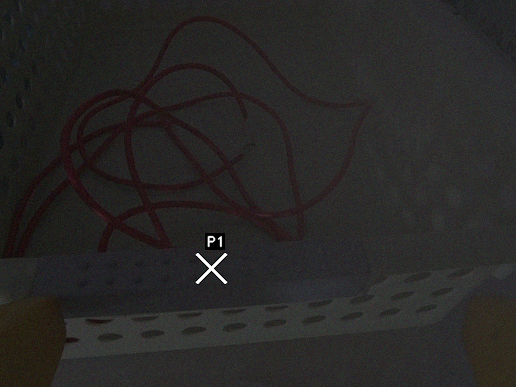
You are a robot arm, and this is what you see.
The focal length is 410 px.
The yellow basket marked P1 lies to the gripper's left.
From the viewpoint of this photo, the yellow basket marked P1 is 4 in away.
